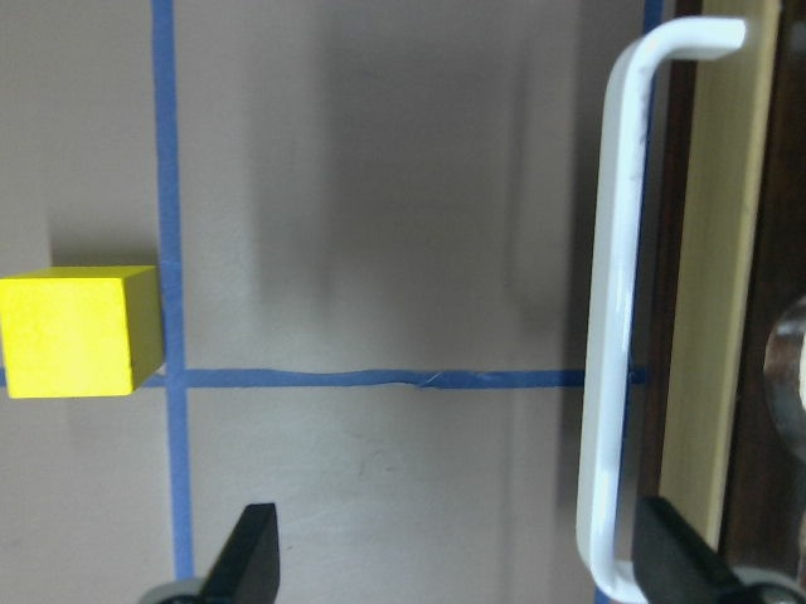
<question>Distance of the block from the gripper fingertips? Measure in inches.</question>
<answer>~6.9 in.</answer>
